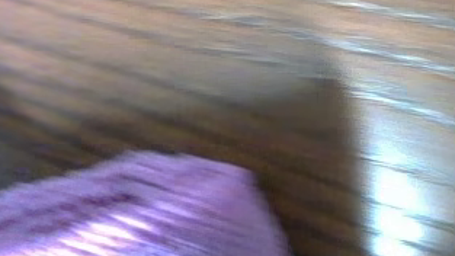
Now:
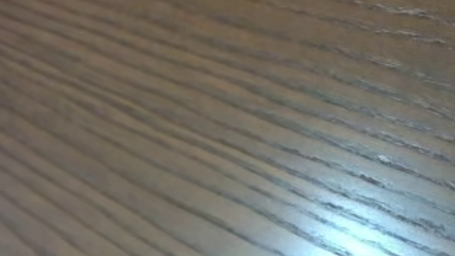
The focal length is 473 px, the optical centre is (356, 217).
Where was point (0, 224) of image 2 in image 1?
out of view
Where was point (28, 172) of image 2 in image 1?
out of view
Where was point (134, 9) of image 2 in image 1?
out of view
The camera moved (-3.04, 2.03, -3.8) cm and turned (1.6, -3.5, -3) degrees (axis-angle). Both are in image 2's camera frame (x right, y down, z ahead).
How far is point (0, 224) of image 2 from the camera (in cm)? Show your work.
In image 1: out of view, so can't triangulate
Estimated depth ≈ 23.5 cm
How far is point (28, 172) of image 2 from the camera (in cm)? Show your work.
In image 1: out of view, so can't triangulate
Estimated depth ≈ 21.3 cm
